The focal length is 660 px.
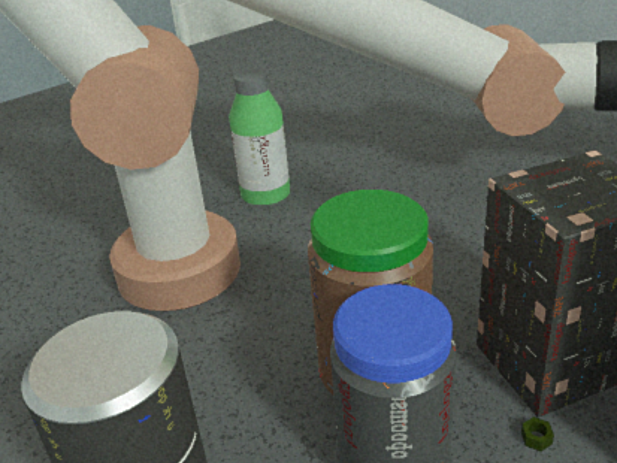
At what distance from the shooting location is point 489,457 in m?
0.378

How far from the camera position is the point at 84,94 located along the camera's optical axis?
1.367 ft

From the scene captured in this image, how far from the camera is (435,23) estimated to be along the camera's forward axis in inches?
19.53

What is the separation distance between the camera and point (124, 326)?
313mm

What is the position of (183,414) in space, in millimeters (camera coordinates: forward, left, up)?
(308, 56, -82)

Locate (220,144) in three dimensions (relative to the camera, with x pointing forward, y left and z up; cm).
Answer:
(74.5, 9.8, 9.9)

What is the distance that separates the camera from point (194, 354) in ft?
1.540

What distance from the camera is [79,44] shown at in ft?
1.349

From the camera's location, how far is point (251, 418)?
0.418 metres

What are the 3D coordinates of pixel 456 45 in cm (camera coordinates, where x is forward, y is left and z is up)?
(50.6, -11.6, 14.6)

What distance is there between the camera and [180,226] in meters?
0.493

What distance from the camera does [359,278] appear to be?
356 millimetres
